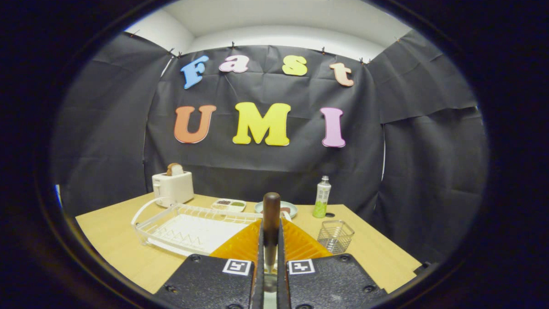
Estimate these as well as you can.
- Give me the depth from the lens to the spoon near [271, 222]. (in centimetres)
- It's 11.0 centimetres away.
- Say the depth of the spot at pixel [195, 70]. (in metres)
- 0.797 metres from the camera.
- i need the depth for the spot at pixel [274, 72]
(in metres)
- It's 0.877 metres away.
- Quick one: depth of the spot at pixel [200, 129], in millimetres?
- It's 822 millimetres away.
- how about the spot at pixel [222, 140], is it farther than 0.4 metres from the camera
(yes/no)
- yes
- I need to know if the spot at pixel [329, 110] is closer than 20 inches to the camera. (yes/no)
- no
